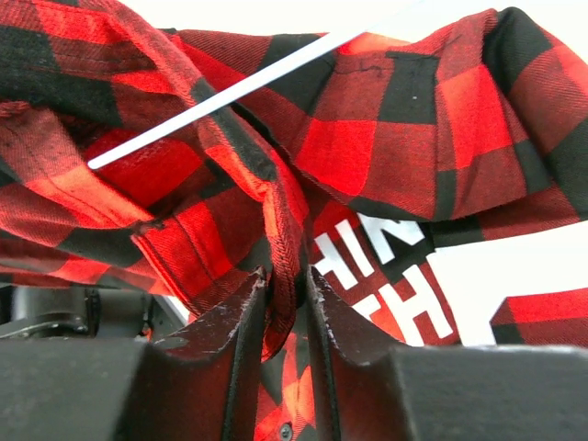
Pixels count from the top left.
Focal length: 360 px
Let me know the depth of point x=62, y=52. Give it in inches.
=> Approximately 4.7in.
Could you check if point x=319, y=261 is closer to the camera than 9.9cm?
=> no
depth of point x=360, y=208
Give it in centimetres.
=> 17.6cm.
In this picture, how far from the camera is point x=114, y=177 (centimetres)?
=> 13.6cm or so.
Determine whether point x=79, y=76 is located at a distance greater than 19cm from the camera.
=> no
